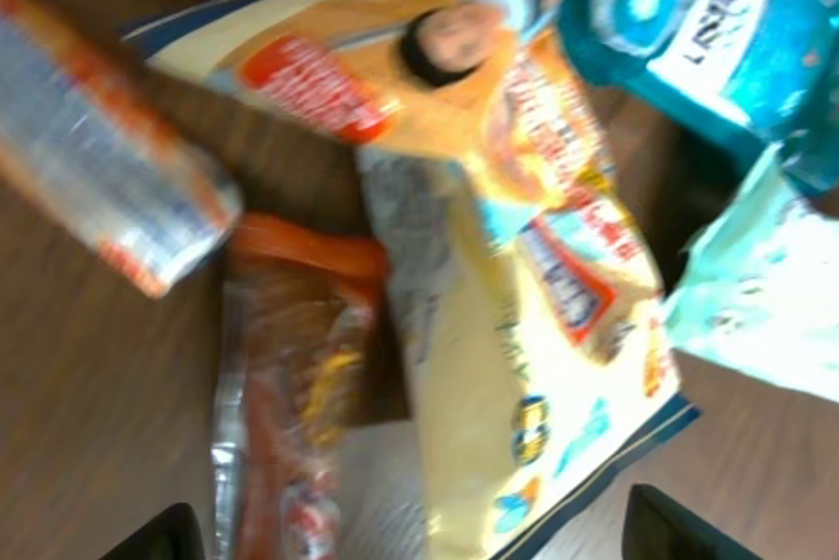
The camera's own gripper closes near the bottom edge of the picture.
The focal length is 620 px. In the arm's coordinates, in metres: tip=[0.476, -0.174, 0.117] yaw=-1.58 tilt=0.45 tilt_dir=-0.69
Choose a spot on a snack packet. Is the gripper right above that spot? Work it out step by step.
Snack packet: at (306, 281)
Spot straight below the gripper: (298, 402)
Error right in the image ≈ 0.004 m
Error up in the image ≈ 0.039 m
Image right, in the arm's axes = (cos(yaw), sin(yaw)) = (cos(-1.58), sin(-1.58)) = (-0.009, -1.000)
Image up, in the arm's axes = (-sin(yaw), cos(yaw)) = (1.000, -0.009)
Move = error right × image right + error up × image up = 0.004 × (-0.009, -1.000) + 0.039 × (1.000, -0.009) = (0.039, -0.004) m
Goal = tip + move = (0.476, -0.174) + (0.039, -0.004) = (0.515, -0.178) m
Distance to move = √(0.039² + (-0.004)²) = 0.039 m
Lined up (within 0.02 m)? 0.039 ≥ 0.02, so no
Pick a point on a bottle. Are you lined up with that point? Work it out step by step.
Bottle: at (759, 60)
Spot straight below the gripper: (298, 402)
Error right in the image ≈ 0.150 m
Error up in the image ≈ 0.114 m
Image right, in the arm's axes = (cos(yaw), sin(yaw)) = (cos(-1.58), sin(-1.58)) = (-0.009, -1.000)
Image up, in the arm's axes = (-sin(yaw), cos(yaw)) = (1.000, -0.009)
Move = error right × image right + error up × image up = 0.150 × (-0.009, -1.000) + 0.114 × (1.000, -0.009) = (0.113, -0.151) m
Goal = tip + move = (0.476, -0.174) + (0.113, -0.151) = (0.589, -0.325) m
Distance to move = √(0.113² + (-0.151)²) = 0.189 m
Lined up (within 0.02 m)? 0.189 ≥ 0.02, so no
